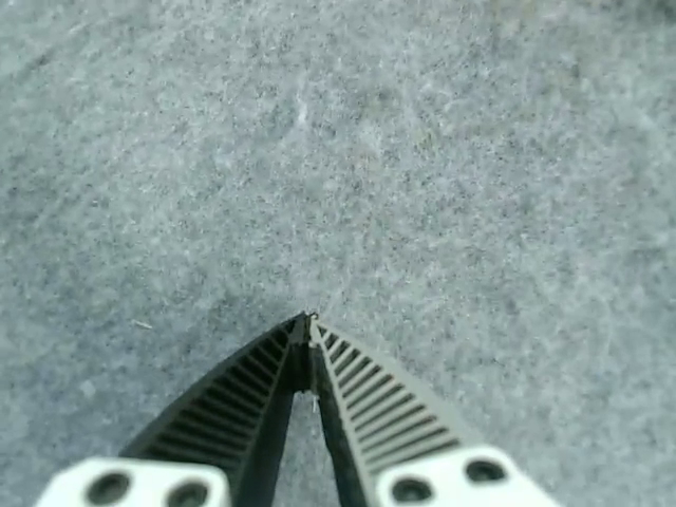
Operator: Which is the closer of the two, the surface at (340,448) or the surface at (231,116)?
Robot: the surface at (340,448)
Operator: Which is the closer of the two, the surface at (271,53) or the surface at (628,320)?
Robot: the surface at (628,320)
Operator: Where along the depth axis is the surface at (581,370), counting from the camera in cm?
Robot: 13.1 cm
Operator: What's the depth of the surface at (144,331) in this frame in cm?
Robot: 14.7 cm
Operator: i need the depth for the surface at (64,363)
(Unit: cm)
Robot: 14.8 cm
